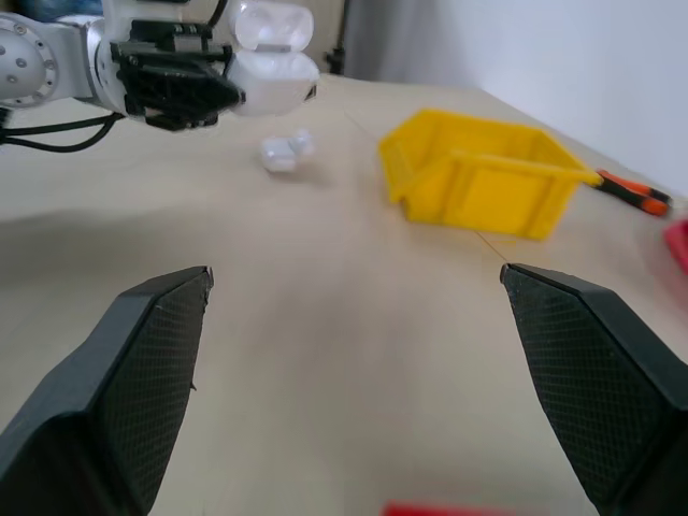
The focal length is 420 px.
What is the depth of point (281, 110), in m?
0.285
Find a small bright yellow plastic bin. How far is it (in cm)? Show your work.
Pixel: (483, 177)
Edges: (381, 159), (576, 188)
Size in pixels = sqrt((576 - 381)**2 + (188 - 159)**2) = 197 px
True size ~ 19.8 cm
Depth = focal length * true size / size in pixels = 420 * 19.8 / 197 = 42.2 cm
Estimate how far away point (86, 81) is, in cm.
28.3
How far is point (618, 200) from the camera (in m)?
0.557
